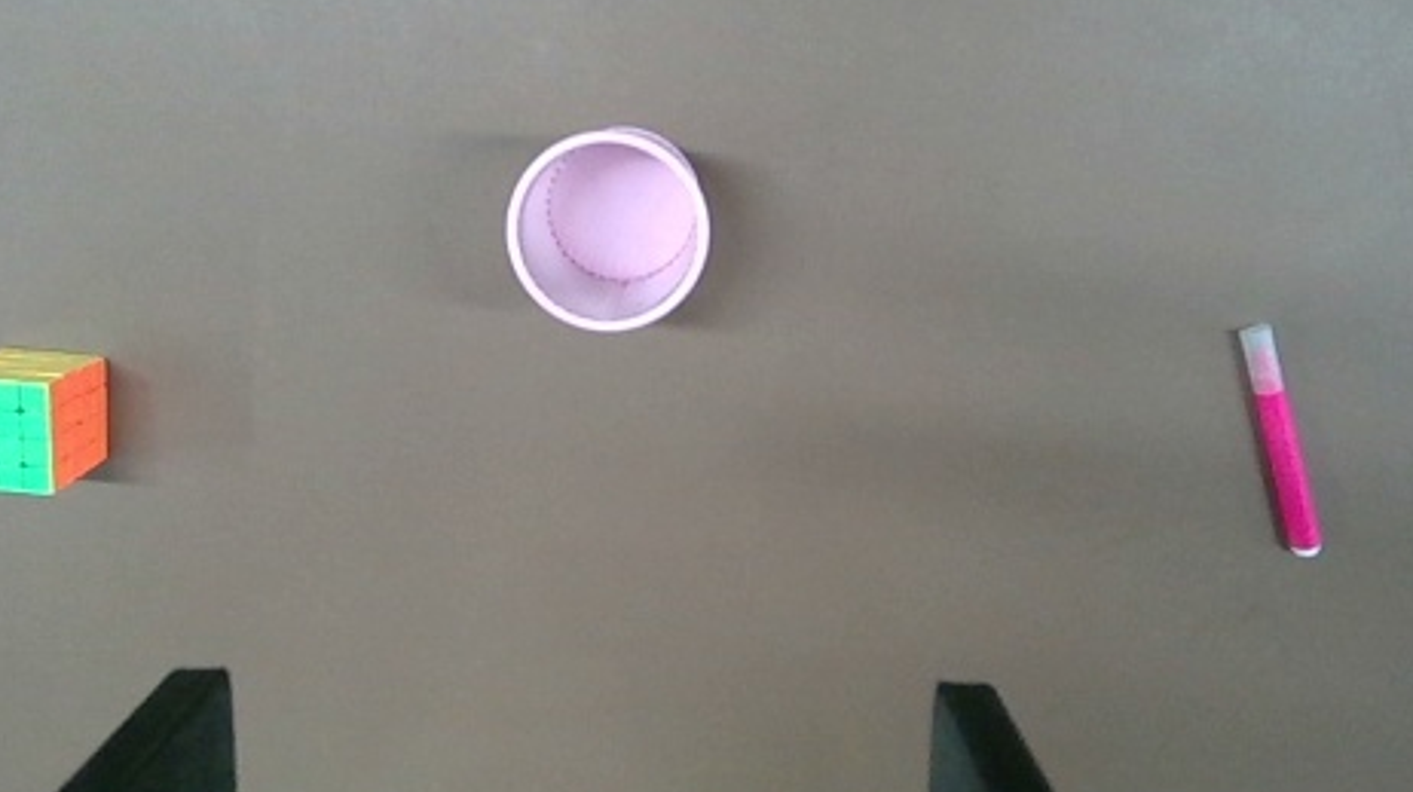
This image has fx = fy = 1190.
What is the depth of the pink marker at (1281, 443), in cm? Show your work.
Actual size: about 13.0 cm
Opposite edges: (1254, 325), (1308, 555)
Size in pixels = sqrt((1308 - 1254)^2 + (555 - 325)^2) = 236 px
Distance from the camera = focal length * actual size / size in pixels = 1190 * 13.0 / 236 = 65.6 cm
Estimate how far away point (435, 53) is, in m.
0.610
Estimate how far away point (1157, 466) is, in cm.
63.8
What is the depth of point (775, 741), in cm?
67.7
